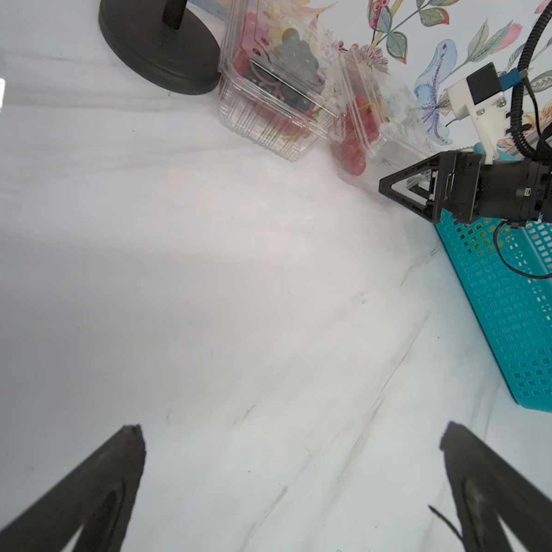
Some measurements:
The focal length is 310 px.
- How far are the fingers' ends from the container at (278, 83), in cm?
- My estimate: 26.6 cm.
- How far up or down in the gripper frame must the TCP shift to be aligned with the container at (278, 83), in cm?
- Go 10.1 cm up.
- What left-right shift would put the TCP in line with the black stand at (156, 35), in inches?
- From here, 4.9 in left.
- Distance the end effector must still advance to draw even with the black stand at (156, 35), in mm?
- 274 mm.
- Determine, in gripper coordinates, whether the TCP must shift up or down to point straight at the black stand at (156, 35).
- Go up.
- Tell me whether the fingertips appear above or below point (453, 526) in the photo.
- The fingertips appear above point (453, 526) in the photo.
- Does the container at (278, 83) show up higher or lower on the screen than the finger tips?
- In the image, the container at (278, 83) appears higher than the finger tips.
